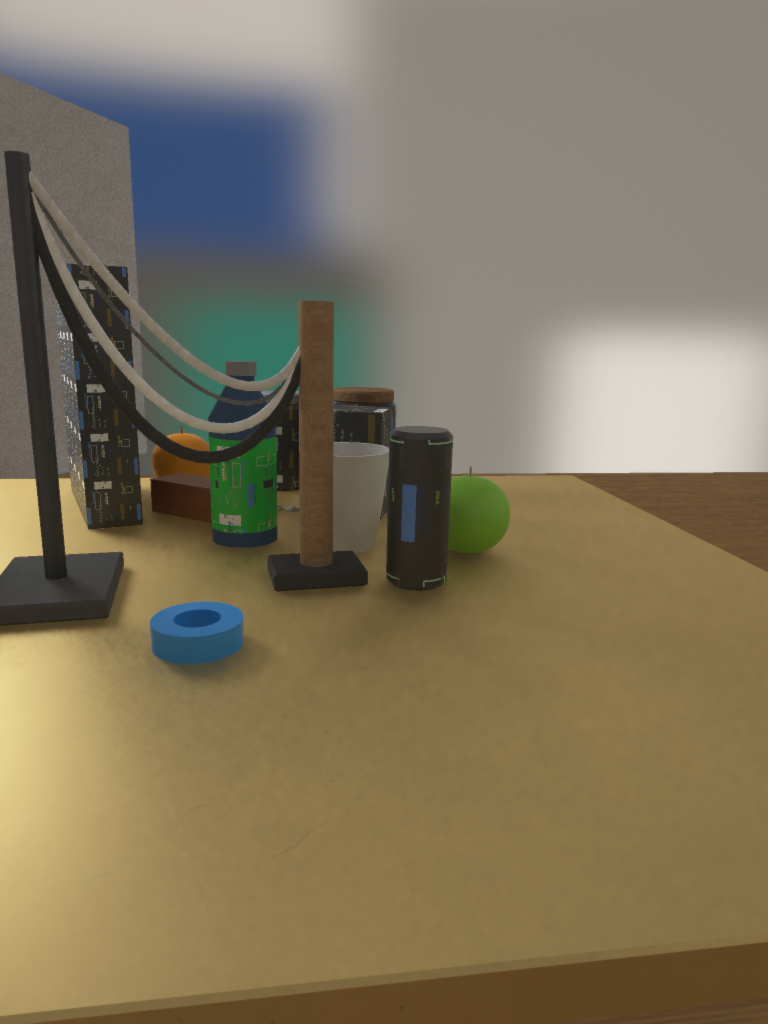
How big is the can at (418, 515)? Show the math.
Physical span ≈ 13.7 cm
Endpoints: (417, 590), (421, 426)
Span in pixels = √((421 − 417)² + (590 − 426)²) = 164 px
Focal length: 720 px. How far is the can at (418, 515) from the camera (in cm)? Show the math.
Distance = focal length × physical span ÷ span in pixels = 720 × 13.7 ÷ 164 = 60.1 cm
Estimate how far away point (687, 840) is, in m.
0.31
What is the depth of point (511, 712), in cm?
41.7
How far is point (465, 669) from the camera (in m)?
0.47
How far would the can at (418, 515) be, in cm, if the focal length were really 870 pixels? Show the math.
Distance = focal length × physical span ÷ span in pixels = 870 × 13.7 ÷ 164 = 72.7 cm
